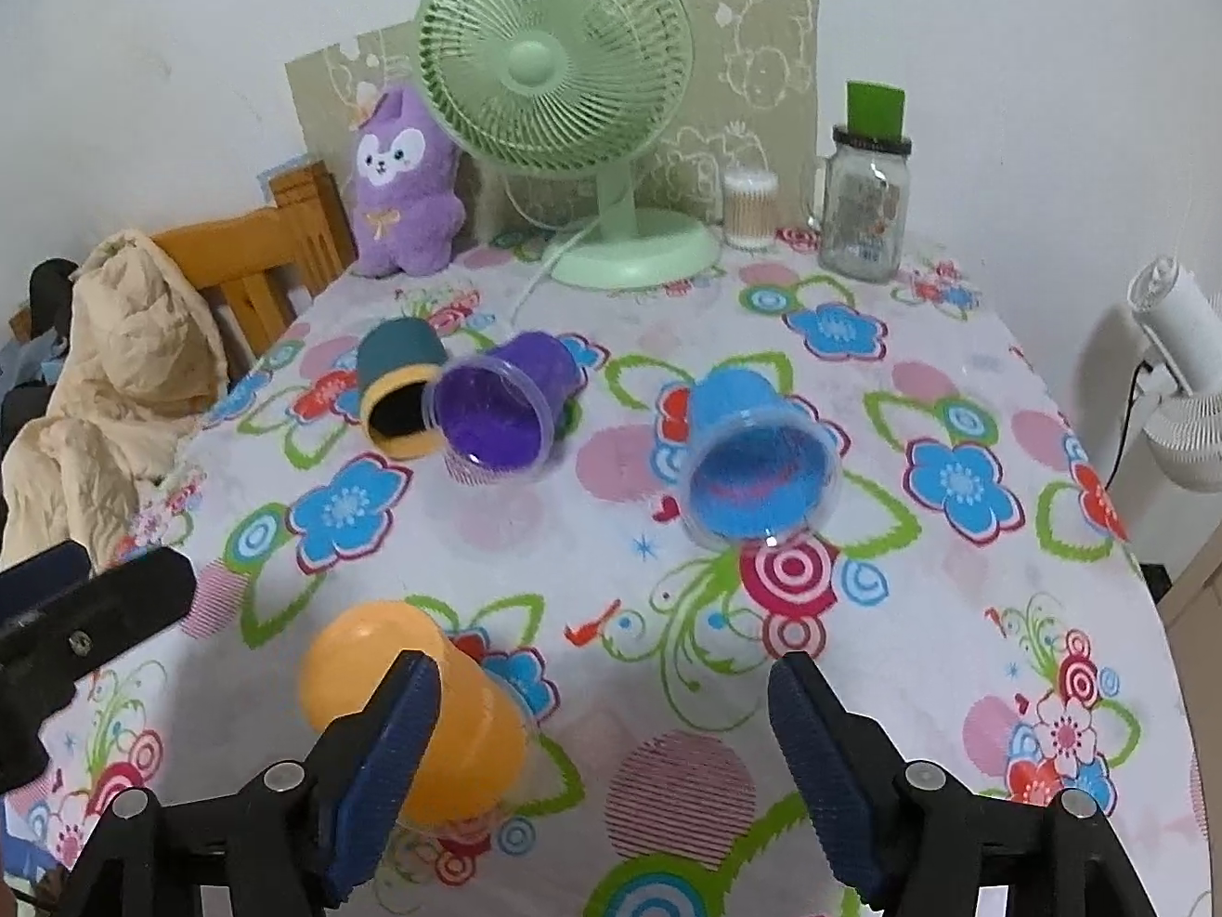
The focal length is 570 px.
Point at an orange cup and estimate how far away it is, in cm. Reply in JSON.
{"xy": [470, 768], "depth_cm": 17.6}
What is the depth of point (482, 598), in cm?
27.9
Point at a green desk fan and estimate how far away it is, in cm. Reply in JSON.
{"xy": [552, 38], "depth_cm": 29.0}
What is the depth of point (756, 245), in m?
0.524
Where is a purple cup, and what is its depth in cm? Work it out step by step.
Pixel: (496, 403)
Endpoints: (442, 435), (578, 381)
Size in the image = √((578 - 442)² + (435 - 381)²) = 146 px
Physical size ≈ 8.9 cm
Distance from the camera = focal length × physical size / size in the image = 570 × 8.9 / 146 = 34.7 cm
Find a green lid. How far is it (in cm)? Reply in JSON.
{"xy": [873, 106], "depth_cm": 35.1}
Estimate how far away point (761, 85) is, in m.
0.454
